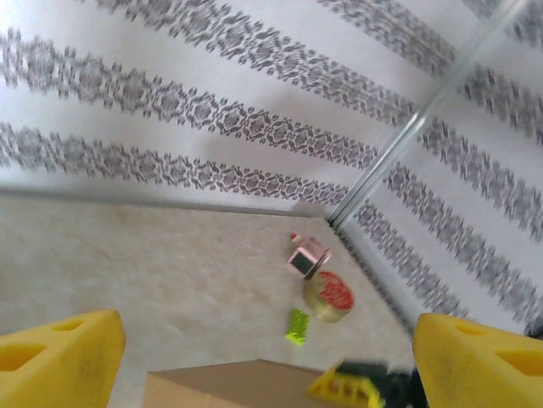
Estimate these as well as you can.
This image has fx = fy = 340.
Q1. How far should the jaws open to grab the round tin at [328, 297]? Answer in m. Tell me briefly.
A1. The round tin at [328, 297] has a width of 0.089 meters.

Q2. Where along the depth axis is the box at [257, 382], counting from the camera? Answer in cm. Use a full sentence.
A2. Looking through the camera, the box at [257, 382] is about 28.2 centimeters away.

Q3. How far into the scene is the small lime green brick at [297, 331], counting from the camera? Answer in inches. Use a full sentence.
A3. The camera sees the small lime green brick at [297, 331] at a depth of 22.4 inches.

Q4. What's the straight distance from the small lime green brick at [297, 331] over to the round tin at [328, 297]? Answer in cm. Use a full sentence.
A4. The small lime green brick at [297, 331] and the round tin at [328, 297] sit about 10.1 centimeters from each other.

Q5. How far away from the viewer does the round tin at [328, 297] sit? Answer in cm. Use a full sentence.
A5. The round tin at [328, 297] lies at roughly 63.3 centimeters from the camera.

